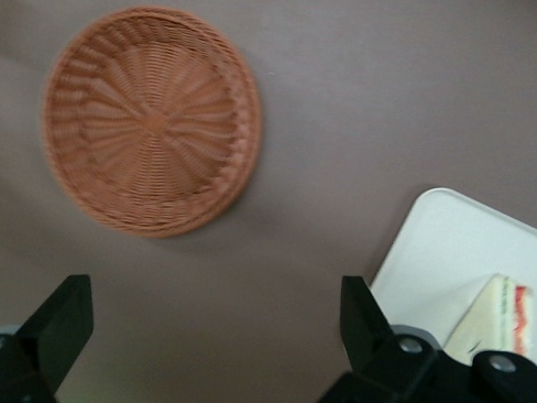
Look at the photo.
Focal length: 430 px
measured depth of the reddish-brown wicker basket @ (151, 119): 59cm
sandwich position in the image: (503, 315)
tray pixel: (448, 244)
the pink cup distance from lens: not in this picture
